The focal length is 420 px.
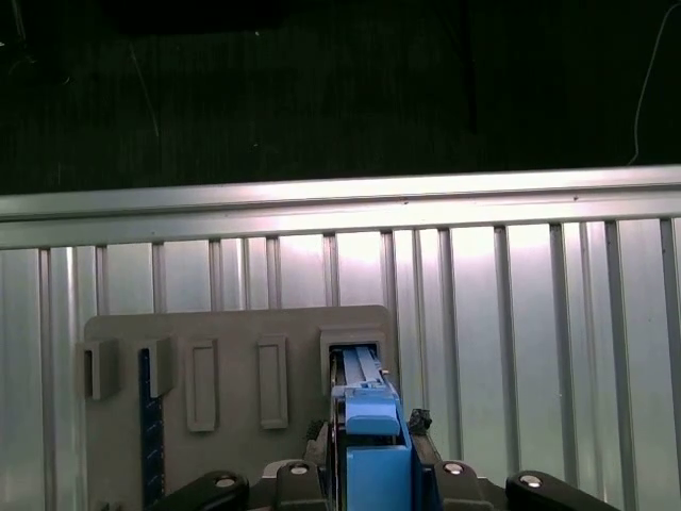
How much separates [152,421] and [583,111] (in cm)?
125.0

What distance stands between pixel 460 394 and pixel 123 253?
0.251 m

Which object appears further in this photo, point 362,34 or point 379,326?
point 362,34

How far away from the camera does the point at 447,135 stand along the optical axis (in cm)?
109.7

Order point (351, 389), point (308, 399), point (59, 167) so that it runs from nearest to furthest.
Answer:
point (351, 389) < point (308, 399) < point (59, 167)

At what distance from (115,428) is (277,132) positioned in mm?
926

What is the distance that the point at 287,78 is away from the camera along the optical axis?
1.097 metres

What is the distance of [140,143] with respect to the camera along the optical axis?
3.558ft

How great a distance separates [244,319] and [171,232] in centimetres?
8.0

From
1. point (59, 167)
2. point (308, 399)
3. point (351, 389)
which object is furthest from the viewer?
point (59, 167)

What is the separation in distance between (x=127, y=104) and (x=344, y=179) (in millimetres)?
1032

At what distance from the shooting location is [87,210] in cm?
28.9

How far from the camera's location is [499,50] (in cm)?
111.6

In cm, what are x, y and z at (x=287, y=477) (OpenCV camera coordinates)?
(-1.3, 5.4, 10.5)

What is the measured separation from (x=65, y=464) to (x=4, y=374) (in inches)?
2.92

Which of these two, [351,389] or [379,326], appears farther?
[379,326]

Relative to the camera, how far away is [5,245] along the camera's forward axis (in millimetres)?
288

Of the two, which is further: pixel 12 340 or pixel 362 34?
pixel 362 34

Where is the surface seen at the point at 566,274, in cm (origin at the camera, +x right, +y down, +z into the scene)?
(15.8, 1.0, 29.3)

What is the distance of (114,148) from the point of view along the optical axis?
3.556 feet

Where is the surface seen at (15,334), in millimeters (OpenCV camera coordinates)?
(-223, 51, 285)

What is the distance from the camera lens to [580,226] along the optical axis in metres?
0.295

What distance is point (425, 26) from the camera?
3.648 ft
